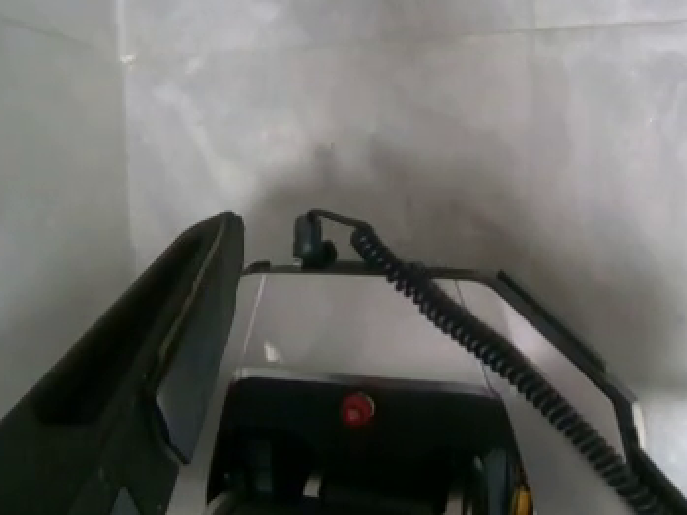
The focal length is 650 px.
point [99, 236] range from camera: 88.9 cm.
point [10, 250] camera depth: 78.5 cm.
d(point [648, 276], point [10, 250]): 71.9 cm.
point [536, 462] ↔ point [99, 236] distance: 63.6 cm.
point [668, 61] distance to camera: 65.1 cm.
